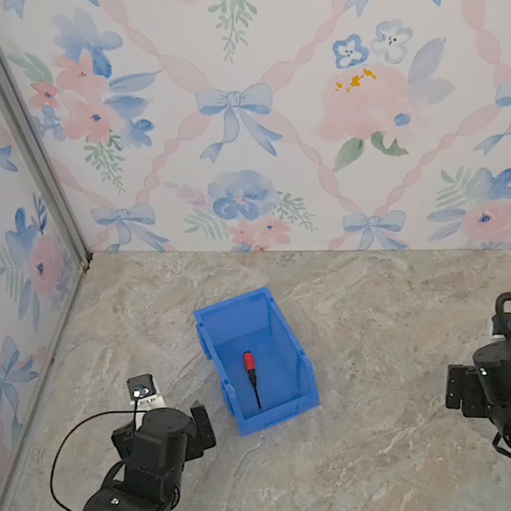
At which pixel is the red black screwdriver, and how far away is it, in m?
(250, 362), 1.023 m
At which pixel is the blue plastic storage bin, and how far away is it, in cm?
(253, 321), 105.1 cm
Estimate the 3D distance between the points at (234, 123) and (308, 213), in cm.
26.5
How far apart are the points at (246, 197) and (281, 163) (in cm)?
12.2
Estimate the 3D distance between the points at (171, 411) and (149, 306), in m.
0.51
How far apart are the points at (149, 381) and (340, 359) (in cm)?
43.4
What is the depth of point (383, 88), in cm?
95.4
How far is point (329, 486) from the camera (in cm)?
88.8
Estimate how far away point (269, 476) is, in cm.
90.0
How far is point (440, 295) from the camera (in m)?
1.15
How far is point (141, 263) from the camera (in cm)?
121.3
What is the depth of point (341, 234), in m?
1.22
